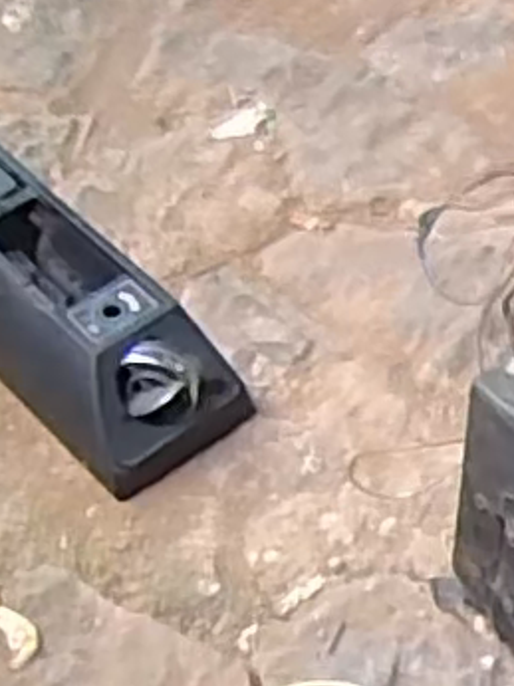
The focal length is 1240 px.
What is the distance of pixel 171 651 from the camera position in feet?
2.06

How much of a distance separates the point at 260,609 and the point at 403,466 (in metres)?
0.12

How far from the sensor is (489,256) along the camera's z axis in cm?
82.8

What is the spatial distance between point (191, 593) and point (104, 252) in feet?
0.74

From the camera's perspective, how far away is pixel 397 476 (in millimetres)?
704

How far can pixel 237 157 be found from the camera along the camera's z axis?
3.041 feet

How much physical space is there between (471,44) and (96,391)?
19.65 inches

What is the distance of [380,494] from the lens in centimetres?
70.2

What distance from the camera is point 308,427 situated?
29.39 inches

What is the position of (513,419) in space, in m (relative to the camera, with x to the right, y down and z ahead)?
(0.108, 0.032, 0.519)

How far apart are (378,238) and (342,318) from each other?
0.08 meters

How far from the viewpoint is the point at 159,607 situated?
0.65m

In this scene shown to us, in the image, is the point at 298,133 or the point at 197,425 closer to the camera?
the point at 197,425

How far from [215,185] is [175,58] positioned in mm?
159

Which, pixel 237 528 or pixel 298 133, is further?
pixel 298 133

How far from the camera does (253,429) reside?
2.453 ft

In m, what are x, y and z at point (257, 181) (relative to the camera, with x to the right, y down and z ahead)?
(0.001, -0.116, 0.904)

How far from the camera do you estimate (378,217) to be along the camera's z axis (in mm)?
879

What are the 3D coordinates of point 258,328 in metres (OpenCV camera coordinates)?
(0.002, -0.009, 0.789)

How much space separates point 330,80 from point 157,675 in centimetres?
53.4
